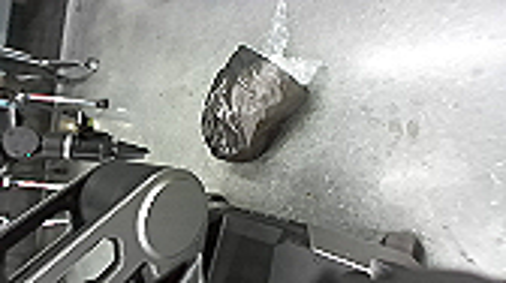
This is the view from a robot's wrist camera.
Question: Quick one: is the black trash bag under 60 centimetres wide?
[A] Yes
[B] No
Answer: [A] Yes

